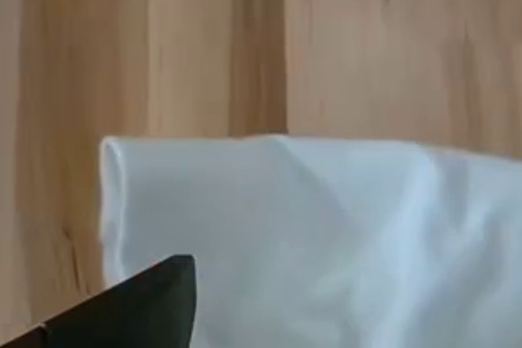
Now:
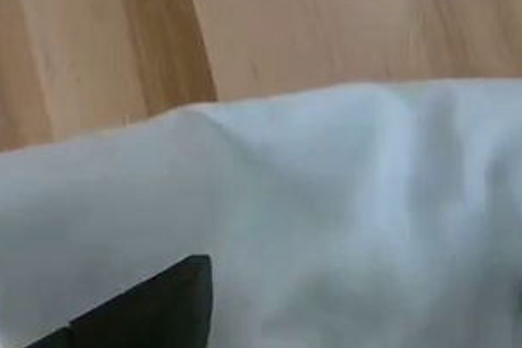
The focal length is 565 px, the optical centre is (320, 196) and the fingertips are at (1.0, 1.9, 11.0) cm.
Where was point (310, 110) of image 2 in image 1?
[363, 155]
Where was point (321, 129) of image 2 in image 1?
[369, 169]
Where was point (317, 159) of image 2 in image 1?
[361, 189]
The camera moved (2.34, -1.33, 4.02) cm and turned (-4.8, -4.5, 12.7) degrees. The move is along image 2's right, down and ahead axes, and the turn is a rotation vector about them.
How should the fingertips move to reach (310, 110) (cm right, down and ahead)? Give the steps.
Same point in image 1: (363, 155)
Lens distortion: small
Corrected for the turn = (363, 155) rotated by (4.8, 4.5, -12.7) degrees = (393, 93)
Parallax in x = 393 - 310 = 83 px
Pixels from centre = 393 - 320 = 73 px
Depth = (focal length * move right - pixels from centre * move ahead) / parallax = (565 * 2.34 - 73 * 4.02) / 83 = (1322.1 - 293.46) / 83 = 1028.64 / 83 = 12.4 cm
Right of the camera = (x - centre x) * depth / focal length = (310 - 320) * 12.4 / 565 = -0.2 cm
Down from the camera = (y - centre y) * depth / focal length = (110 - 196) * 12.4 / 565 = -1.9 cm
Offset = (right, down, depth) - fingertips = (-0.2, -1.9, 12.4) - (1.0, 1.9, 11.0) = (-1.2, -3.8, 1.4) cm
Between the fingers? no
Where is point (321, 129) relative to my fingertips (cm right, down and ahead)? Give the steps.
Same point in image 1: (369, 169)
Lens distortion: small
Corrected for the turn = (369, 169) rotated by (4.8, 4.5, -12.7) degrees = (402, 106)
Parallax in x = 402 - 321 = 81 px
Pixels from centre = 402 - 320 = 82 px
Depth = (focal length * move right - pixels from centre * move ahead) / parallax = (565 * 2.34 - 82 * 4.02) / 81 = (1322.1 - 329.64) / 81 = 992.46 / 81 = 12.3 cm
Right of the camera = (x - centre x) * depth / focal length = (321 - 320) * 12.3 / 565 = 0.0 cm
Down from the camera = (y - centre y) * depth / focal length = (129 - 196) * 12.3 / 565 = -1.5 cm
Offset = (right, down, depth) - fingertips = (0.0, -1.5, 12.3) - (1.0, 1.9, 11.0) = (-1.0, -3.4, 1.3) cm
Between the fingers? no
